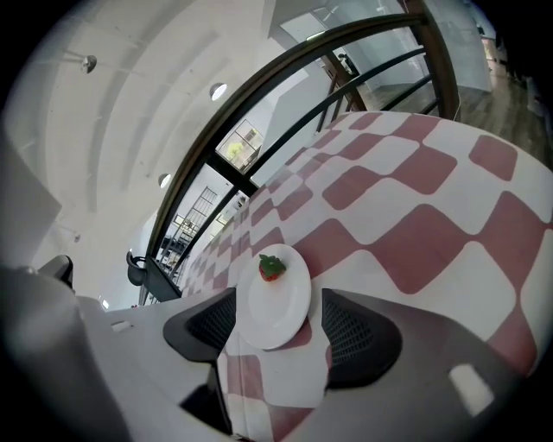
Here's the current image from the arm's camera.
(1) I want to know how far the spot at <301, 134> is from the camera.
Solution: The spot at <301, 134> sits about 1.630 m away.
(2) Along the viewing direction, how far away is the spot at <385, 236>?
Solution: It's roughly 0.116 m from the lens.
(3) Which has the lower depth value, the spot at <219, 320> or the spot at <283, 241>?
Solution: Pretty sure it's the spot at <219, 320>.
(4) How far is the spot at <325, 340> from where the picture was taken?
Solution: Close to 0.101 m.
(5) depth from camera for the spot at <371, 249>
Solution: Approximately 0.120 m.
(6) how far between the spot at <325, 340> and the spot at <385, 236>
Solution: Looks like 0.125 m.
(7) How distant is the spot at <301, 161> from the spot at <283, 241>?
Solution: That's roughly 0.248 m.
